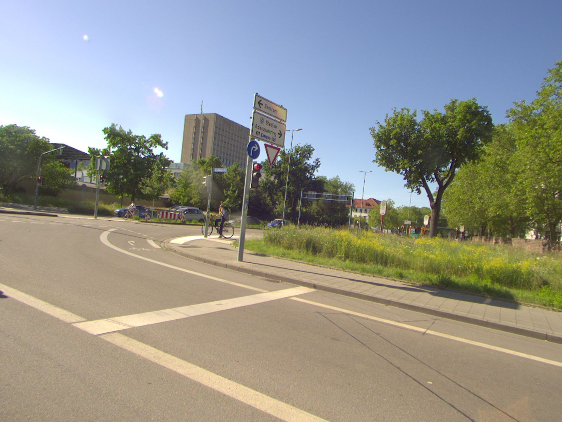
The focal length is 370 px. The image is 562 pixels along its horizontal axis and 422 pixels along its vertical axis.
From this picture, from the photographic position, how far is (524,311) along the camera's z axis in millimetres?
8891

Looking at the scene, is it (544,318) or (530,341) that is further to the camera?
(544,318)

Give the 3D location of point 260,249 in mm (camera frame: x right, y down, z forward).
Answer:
(-820, 1478, 14836)

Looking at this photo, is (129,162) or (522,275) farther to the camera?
(129,162)

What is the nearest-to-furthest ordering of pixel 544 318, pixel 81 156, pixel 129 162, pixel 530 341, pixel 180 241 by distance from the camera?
pixel 530 341 < pixel 544 318 < pixel 180 241 < pixel 129 162 < pixel 81 156

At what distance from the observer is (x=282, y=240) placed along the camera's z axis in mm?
16239

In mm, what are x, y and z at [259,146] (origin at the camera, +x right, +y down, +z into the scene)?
(-705, -2024, 12319)

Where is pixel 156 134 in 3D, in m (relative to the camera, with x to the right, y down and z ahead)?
(-18.45, -10.81, 55.43)

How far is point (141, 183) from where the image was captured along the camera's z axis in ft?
152

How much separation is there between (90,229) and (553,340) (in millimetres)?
17469

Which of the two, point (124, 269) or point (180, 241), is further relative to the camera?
point (180, 241)

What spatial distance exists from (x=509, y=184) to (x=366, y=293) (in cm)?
3905

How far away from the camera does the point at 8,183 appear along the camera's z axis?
139 feet

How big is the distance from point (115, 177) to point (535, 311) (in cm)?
5114

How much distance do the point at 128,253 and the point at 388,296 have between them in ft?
26.6

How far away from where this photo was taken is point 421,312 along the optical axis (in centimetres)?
817

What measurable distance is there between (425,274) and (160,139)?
5308 cm

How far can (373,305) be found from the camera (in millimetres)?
8349

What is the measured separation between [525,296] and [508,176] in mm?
36518

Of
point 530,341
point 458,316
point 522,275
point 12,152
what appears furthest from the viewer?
point 12,152

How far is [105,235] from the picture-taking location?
15.8 m

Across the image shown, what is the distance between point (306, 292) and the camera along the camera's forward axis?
8820 millimetres

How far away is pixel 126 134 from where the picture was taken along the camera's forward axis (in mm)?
52035
